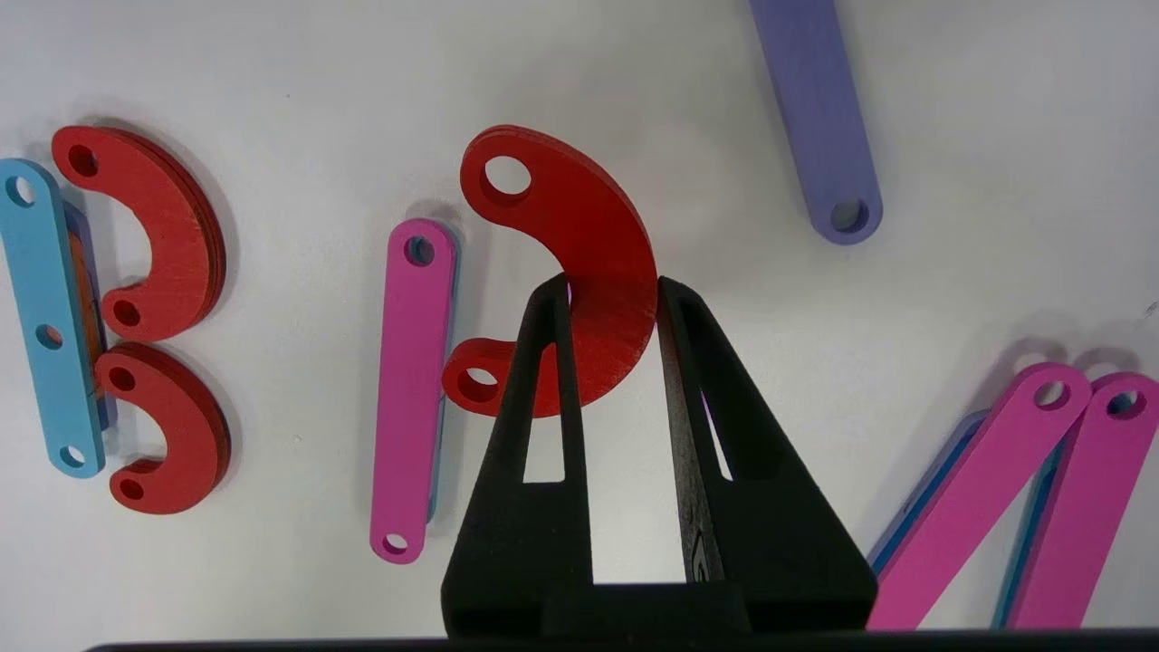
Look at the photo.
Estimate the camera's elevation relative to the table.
6.9in
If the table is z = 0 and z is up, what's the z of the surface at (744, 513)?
4.4in
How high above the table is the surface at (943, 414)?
0.0in
